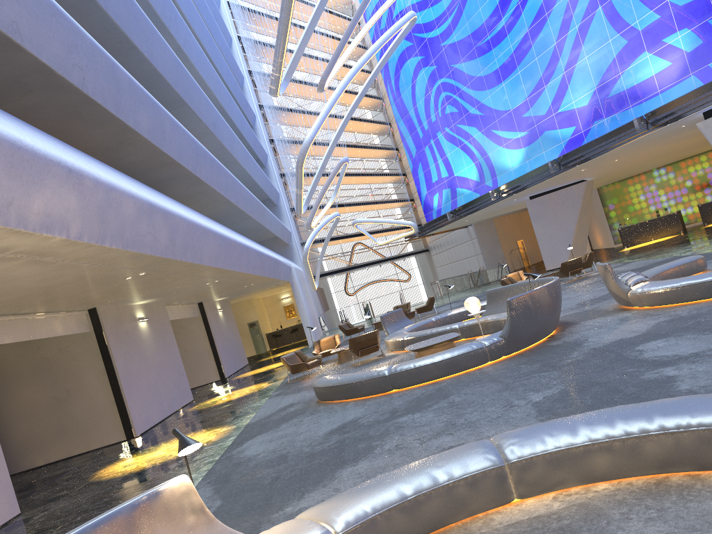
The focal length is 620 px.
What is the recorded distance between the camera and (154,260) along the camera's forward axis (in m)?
10.9

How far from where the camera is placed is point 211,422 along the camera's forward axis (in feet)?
46.2

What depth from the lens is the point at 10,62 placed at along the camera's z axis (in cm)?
934

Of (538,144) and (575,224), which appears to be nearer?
(538,144)

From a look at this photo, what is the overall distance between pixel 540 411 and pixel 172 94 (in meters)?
15.7

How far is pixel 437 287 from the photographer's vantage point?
62.6 metres

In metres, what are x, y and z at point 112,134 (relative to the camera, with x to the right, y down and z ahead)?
(-5.32, -3.36, 13.50)

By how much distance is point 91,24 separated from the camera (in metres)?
13.5

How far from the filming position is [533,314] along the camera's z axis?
10928 millimetres

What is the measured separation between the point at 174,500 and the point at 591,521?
274cm

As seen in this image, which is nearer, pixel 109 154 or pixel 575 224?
pixel 109 154

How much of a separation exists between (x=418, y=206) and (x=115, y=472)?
165ft

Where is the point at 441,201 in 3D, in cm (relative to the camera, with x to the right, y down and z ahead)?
(535, -545, 3869)

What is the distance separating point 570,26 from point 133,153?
18247 mm

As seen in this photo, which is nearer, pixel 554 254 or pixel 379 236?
pixel 554 254

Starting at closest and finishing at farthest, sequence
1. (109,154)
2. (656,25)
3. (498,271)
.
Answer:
1. (109,154)
2. (656,25)
3. (498,271)

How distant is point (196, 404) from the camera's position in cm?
1925

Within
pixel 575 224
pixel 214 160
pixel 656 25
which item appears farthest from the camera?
pixel 575 224

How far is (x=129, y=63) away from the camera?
51.9ft

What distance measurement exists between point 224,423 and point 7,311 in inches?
189

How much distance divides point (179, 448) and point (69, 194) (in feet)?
13.8

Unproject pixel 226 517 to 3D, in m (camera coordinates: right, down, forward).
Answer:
(-1.35, 2.40, 6.44)

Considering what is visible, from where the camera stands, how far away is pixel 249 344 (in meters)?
38.8
